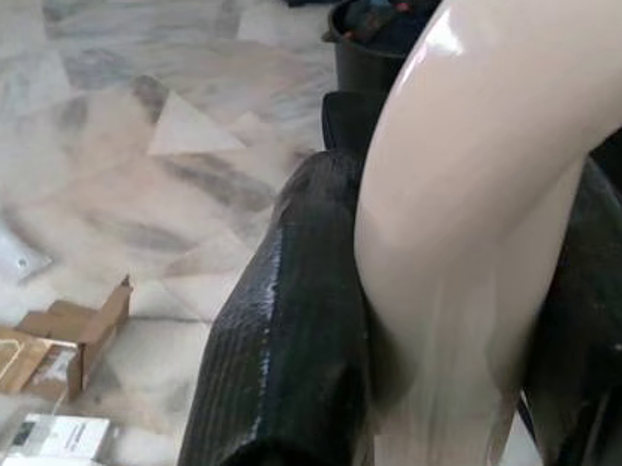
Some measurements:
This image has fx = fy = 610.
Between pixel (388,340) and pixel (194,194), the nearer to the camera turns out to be pixel (388,340).
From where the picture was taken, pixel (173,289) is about 106.5 cm away.
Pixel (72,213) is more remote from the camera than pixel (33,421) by 32.2 cm.
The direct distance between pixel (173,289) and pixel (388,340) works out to 102.6 cm.
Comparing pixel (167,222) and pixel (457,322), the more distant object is pixel (167,222).
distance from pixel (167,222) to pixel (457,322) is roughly 115.3 cm
